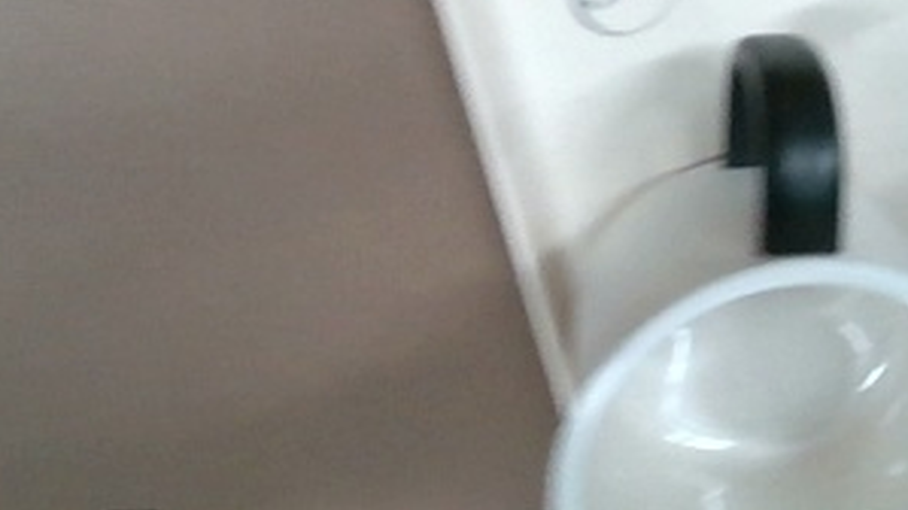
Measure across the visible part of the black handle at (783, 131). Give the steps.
Real span ≈ 4.4 cm
Opposite edges: (783, 34), (783, 253)
Span in the image = 253 - 34 = 219 px
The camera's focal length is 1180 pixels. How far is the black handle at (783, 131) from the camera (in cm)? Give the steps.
Distance from the camera = focal length × real span / span in the image = 1180 × 4.4 / 219 = 23.7 cm
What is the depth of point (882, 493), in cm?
27.6
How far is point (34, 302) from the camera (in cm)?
30.6
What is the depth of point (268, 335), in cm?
30.9
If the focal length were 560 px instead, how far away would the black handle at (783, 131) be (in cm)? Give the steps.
Distance from the camera = focal length × real span / span in the image = 560 × 4.4 / 219 = 11.3 cm
